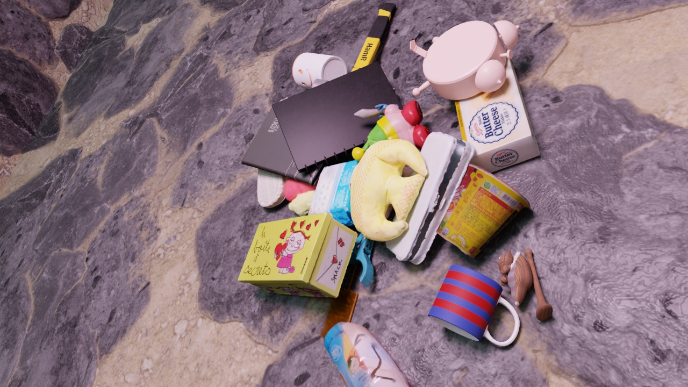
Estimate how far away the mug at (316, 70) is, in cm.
113.6
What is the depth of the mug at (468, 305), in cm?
65.6
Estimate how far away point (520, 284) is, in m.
0.63
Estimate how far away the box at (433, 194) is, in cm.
77.5
